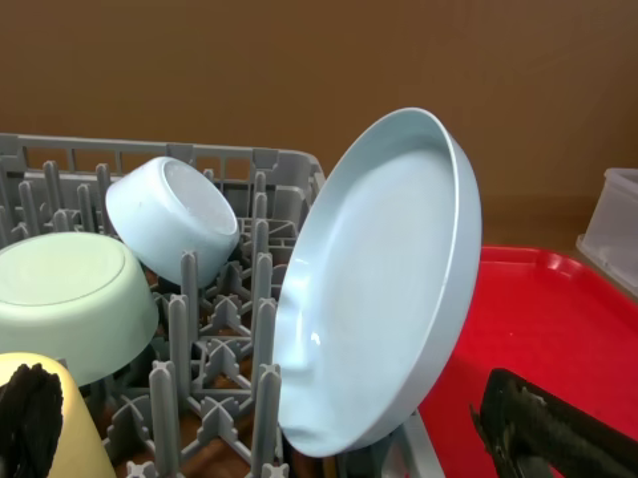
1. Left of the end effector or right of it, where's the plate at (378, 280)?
right
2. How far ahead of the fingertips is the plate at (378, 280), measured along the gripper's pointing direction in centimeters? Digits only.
14.1
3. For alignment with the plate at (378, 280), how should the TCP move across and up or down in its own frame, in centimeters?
right 6.1; down 5.7
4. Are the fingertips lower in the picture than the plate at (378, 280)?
yes
